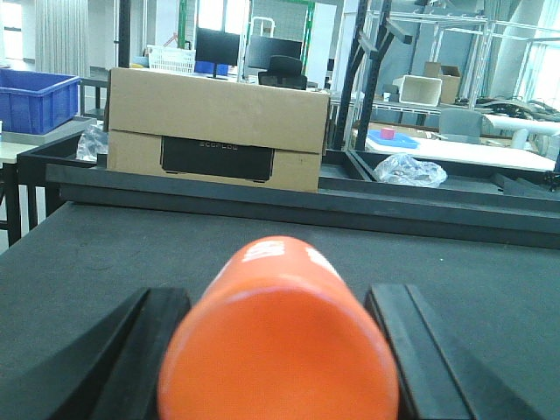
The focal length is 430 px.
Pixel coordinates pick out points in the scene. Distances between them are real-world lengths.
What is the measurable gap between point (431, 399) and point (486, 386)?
1.1cm

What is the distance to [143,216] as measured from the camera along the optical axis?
904 mm

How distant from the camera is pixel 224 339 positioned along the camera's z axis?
8.4cm

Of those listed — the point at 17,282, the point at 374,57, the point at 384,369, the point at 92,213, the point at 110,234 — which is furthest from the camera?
the point at 374,57

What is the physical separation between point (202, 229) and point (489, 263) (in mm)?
582

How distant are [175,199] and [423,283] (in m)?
0.52

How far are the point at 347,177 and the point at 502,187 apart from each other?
69.6cm

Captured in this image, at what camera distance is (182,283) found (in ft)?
2.21

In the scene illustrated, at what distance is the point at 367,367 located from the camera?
0.08m

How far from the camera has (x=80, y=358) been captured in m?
0.08

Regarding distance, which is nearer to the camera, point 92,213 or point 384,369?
point 384,369

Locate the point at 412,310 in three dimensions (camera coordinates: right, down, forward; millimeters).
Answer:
(32, 27, 97)

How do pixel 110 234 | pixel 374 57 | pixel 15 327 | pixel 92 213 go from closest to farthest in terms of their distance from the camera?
pixel 15 327
pixel 110 234
pixel 92 213
pixel 374 57

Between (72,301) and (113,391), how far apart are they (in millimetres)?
596

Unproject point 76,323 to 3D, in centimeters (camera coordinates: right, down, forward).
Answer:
(-24.9, 17.1, 56.2)

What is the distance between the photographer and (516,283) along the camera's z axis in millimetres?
808

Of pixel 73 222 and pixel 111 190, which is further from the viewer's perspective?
pixel 111 190

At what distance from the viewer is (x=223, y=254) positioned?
78.2 centimetres

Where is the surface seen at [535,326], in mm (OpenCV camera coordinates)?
(412, 211, 675)

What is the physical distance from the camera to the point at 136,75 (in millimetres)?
875

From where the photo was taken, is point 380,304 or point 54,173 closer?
point 380,304

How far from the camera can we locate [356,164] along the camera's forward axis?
165.8 centimetres
